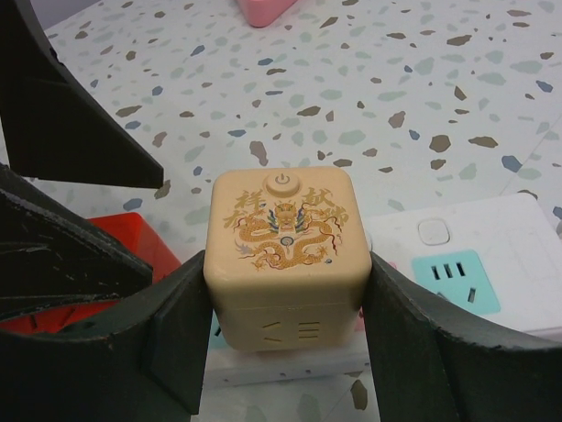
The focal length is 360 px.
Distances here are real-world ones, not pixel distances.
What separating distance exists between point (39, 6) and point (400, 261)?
625mm

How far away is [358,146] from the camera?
279mm

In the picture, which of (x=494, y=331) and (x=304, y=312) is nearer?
(x=494, y=331)

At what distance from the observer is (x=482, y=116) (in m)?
0.27

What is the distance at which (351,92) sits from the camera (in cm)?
31.8

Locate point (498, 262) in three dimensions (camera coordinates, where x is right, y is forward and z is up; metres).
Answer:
(0.108, 0.175, -0.026)

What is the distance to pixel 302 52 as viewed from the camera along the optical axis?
1.206 ft

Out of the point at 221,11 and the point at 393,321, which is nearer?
the point at 393,321

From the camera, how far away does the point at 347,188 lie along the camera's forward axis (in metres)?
0.14

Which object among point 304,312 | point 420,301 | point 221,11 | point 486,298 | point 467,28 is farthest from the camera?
point 221,11

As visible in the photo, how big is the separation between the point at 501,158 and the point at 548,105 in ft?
0.23

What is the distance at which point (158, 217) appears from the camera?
27.3cm

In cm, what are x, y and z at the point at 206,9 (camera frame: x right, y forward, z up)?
(-9.4, 46.2, 25.6)

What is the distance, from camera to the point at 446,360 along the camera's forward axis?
0.204 ft

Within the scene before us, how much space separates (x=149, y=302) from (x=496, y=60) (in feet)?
1.14

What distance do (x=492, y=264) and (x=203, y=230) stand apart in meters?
0.18

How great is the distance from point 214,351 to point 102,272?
0.253ft

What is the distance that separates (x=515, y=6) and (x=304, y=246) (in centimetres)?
38.7

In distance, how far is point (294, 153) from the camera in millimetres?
286

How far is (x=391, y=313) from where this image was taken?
98 mm

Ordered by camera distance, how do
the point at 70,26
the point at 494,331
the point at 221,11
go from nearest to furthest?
the point at 494,331 → the point at 221,11 → the point at 70,26

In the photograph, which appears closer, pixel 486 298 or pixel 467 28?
pixel 486 298

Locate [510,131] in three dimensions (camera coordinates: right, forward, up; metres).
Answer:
(0.170, 0.261, 0.059)
